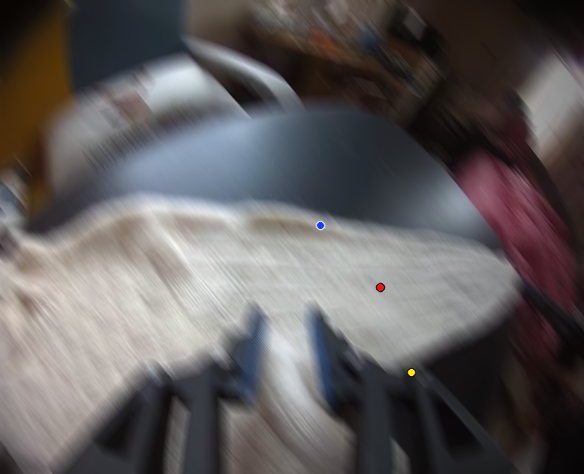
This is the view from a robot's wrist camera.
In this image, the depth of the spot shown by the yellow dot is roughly 6.3 centimeters.
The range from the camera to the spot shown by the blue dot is 17.2 centimeters.
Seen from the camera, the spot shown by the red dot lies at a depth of 16.7 centimeters.
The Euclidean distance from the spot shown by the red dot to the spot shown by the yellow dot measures 10.9 centimeters.
